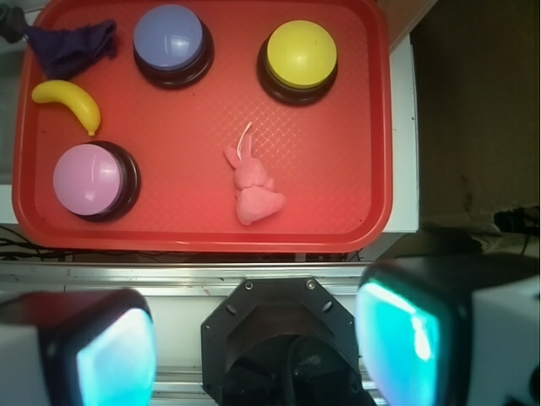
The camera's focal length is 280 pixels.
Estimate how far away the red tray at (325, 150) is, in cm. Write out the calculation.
Physical size ~ 39.4 cm
Edge pixels: (18, 126), (390, 126)
Size in pixels = 390 - 18 = 372 px
Distance = focal length * physical size / size in pixels = 280 * 39.4 / 372 = 29.7 cm
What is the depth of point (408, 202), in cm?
30.4
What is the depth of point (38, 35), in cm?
27.0
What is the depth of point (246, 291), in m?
0.262
